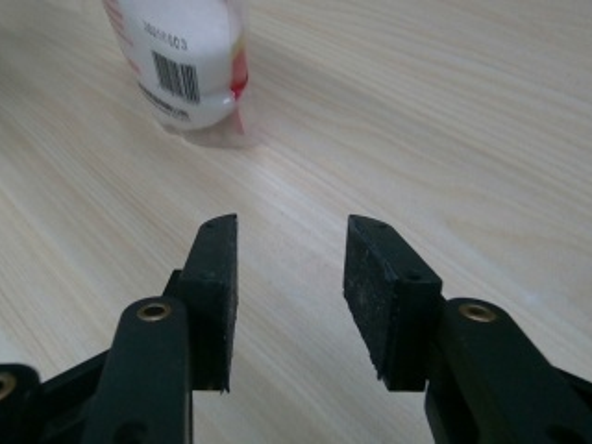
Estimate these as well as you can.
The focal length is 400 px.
closer to camera: the spot at <60, 113> or the spot at <124, 271>?
Answer:
The spot at <124, 271>.
What depth would a depth sensor at the camera report for the spot at <537, 172>?
Answer:
~214 millimeters.
The spot at <587, 256> is how far from the camera?
Answer:
~189 millimeters.
